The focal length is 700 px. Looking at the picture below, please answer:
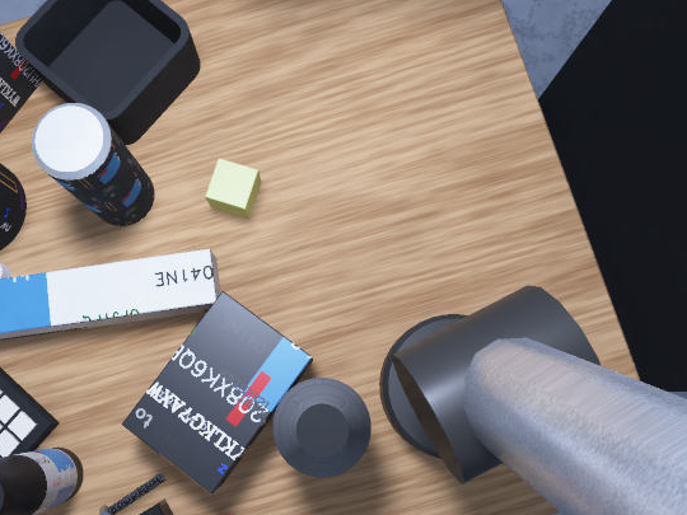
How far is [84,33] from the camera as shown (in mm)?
608

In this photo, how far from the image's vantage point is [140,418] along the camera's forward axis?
0.49 meters

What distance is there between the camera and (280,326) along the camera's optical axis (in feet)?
1.86

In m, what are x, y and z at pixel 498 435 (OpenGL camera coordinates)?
(0.071, -0.083, -0.327)

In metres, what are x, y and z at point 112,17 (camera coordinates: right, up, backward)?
(-0.201, 0.209, -0.612)

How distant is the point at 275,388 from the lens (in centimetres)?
49.4

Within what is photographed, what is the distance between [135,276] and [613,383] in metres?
0.37

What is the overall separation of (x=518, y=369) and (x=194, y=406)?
24.8 centimetres

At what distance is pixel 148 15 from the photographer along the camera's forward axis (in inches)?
23.45

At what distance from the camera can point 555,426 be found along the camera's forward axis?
27.9 cm

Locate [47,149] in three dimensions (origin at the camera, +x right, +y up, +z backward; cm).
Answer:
(-19.3, 7.1, -45.0)

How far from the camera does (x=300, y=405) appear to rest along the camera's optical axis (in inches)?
16.69

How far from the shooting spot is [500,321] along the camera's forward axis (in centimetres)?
39.7

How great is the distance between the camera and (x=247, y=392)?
0.49 meters
